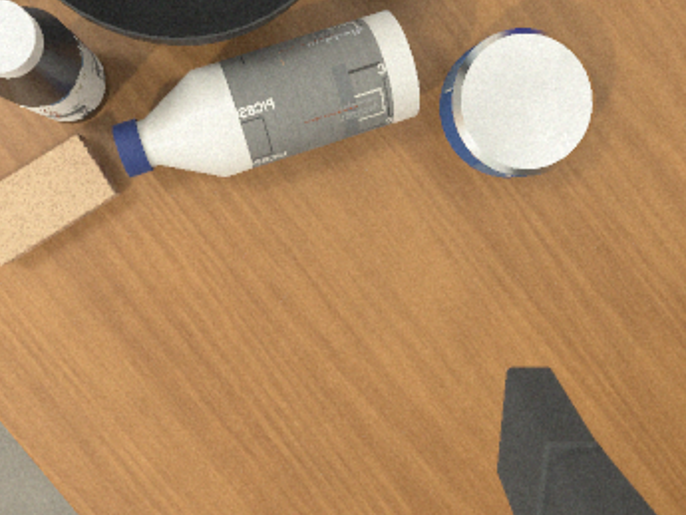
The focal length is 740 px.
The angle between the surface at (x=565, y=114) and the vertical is 90°.
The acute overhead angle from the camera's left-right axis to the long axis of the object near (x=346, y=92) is 18°.
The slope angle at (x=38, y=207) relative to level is 0°.
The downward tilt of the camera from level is 81°.
